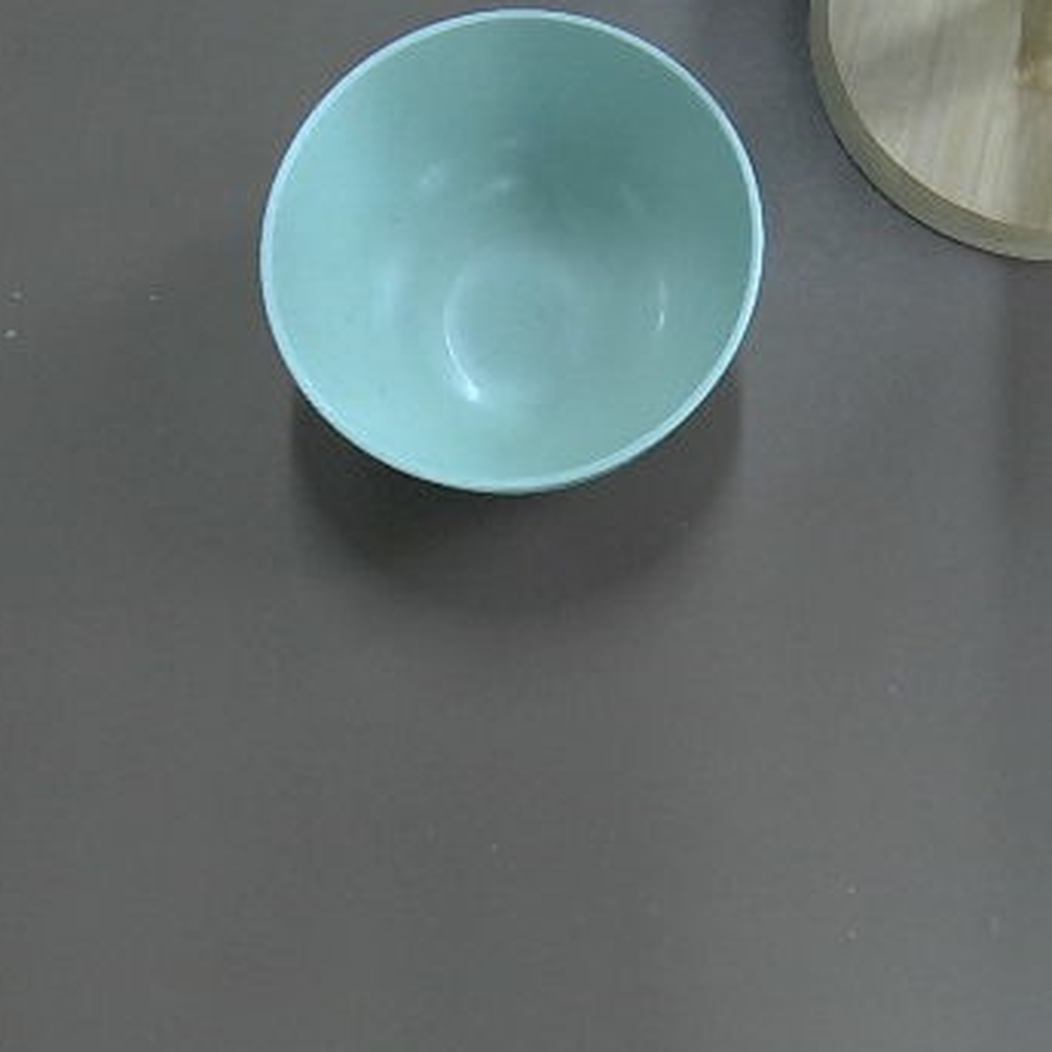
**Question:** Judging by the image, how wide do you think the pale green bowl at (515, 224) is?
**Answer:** 5.2 in.

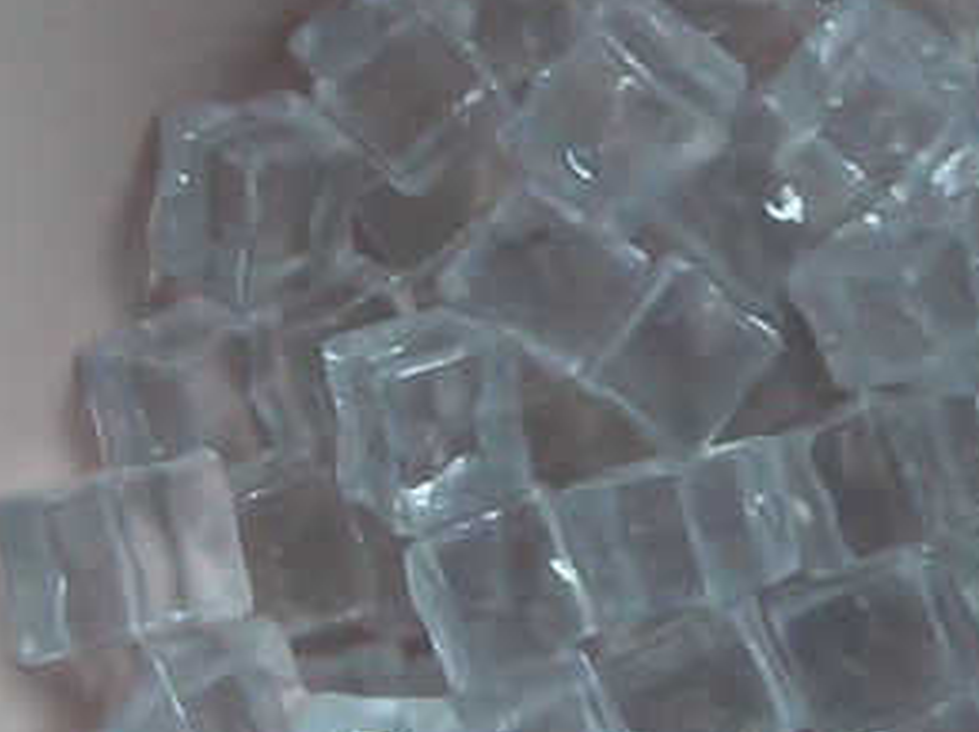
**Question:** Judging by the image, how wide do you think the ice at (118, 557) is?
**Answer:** 1.1 in.

